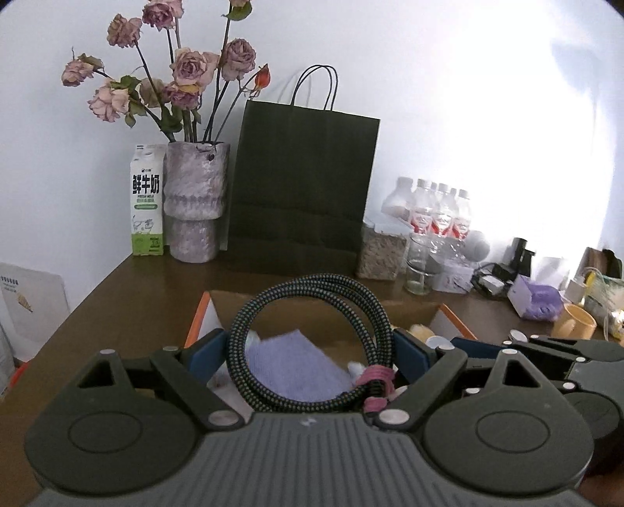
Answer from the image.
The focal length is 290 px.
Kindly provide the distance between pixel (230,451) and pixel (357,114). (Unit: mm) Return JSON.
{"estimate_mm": 662}
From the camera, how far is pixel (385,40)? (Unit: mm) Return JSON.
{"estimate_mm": 516}
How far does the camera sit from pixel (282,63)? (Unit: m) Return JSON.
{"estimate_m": 0.528}
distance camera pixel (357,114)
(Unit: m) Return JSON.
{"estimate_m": 0.586}
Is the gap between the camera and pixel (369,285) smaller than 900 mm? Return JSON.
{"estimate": true}
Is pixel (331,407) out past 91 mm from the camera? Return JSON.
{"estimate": true}
